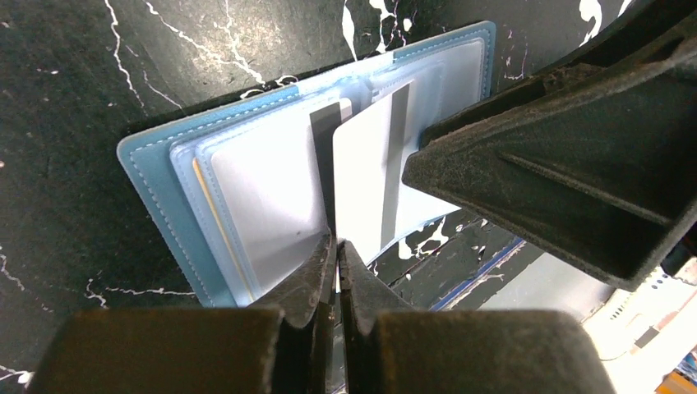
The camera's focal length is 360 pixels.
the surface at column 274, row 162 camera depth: 5.1 inches
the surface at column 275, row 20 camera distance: 4.3 inches
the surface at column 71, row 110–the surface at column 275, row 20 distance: 2.5 inches
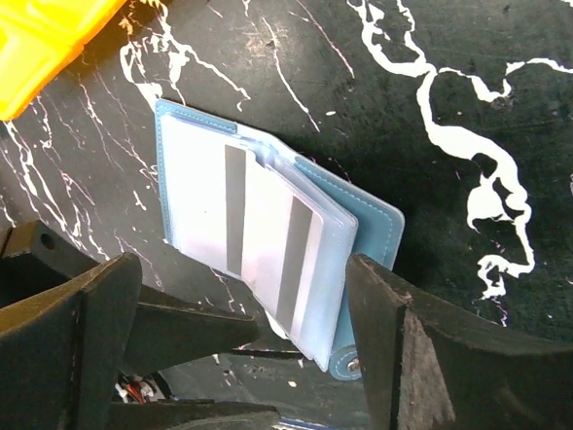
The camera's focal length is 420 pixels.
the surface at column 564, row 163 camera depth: 5.8 inches
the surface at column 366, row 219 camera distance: 7.0 inches
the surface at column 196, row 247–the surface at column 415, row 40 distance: 6.9 inches
